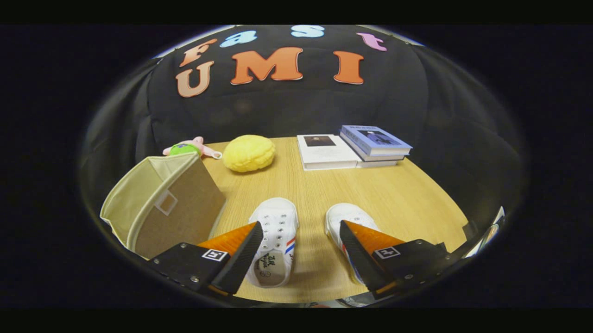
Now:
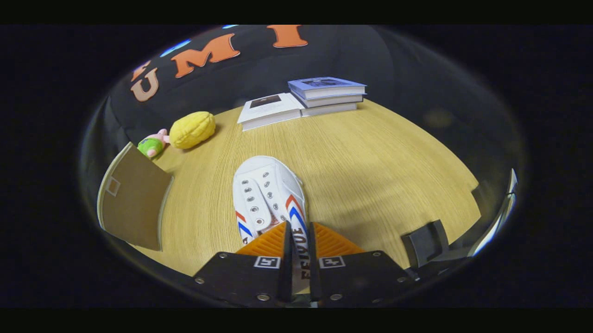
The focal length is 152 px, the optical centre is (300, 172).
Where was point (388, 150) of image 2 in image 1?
[421, 206]
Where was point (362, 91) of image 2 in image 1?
[407, 152]
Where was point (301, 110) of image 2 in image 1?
[358, 162]
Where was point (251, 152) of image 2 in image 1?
[323, 195]
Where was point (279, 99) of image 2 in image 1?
[332, 142]
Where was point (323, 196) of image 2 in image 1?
hidden
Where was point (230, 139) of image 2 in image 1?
[293, 175]
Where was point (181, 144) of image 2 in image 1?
[239, 167]
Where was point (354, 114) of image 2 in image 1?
[394, 170]
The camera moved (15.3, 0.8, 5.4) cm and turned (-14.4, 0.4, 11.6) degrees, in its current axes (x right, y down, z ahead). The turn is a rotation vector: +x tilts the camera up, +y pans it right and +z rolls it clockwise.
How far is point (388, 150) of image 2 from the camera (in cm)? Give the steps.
Same point in image 1: (421, 206)
Lens distortion: too large to triangulate
Depth by eye ≈ 25.0 cm
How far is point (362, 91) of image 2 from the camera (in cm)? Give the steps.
Same point in image 1: (407, 152)
Lens distortion: too large to triangulate
Depth by eye ≈ 32.8 cm
